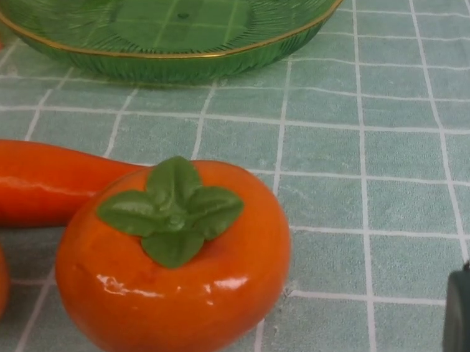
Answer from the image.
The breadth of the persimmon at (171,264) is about 3.5 in.
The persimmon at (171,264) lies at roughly 7.6 in from the camera.
